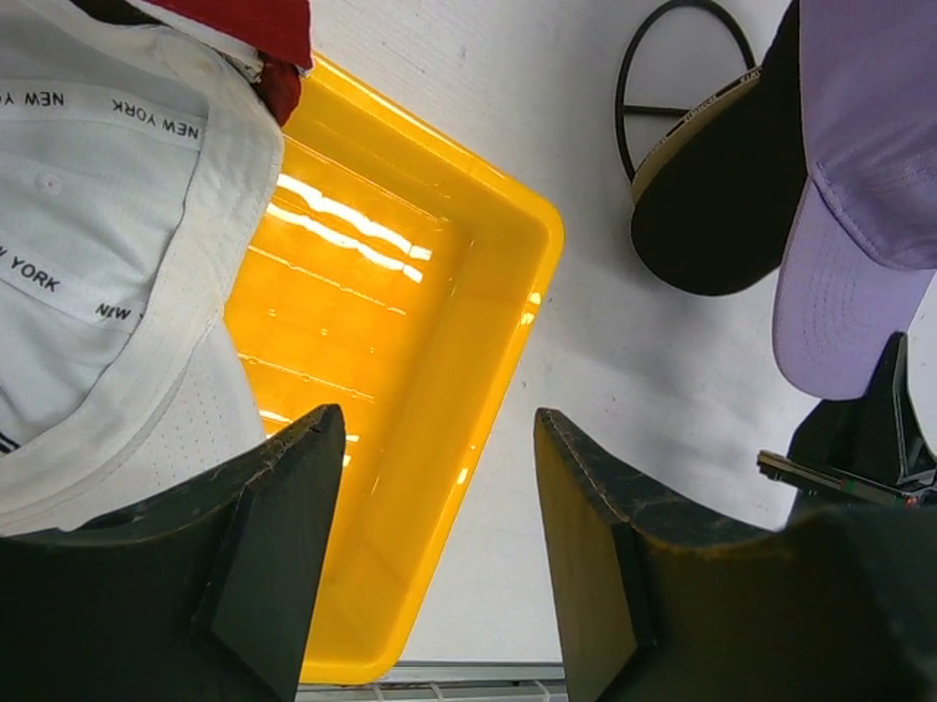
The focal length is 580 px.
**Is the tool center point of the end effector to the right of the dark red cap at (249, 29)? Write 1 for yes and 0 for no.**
1

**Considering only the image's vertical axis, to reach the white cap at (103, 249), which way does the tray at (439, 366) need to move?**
up

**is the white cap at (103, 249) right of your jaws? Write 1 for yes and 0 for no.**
0

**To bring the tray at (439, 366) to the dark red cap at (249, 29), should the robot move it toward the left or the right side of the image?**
left

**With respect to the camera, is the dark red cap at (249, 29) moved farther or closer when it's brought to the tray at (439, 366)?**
farther

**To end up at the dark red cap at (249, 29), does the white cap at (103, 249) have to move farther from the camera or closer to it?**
closer

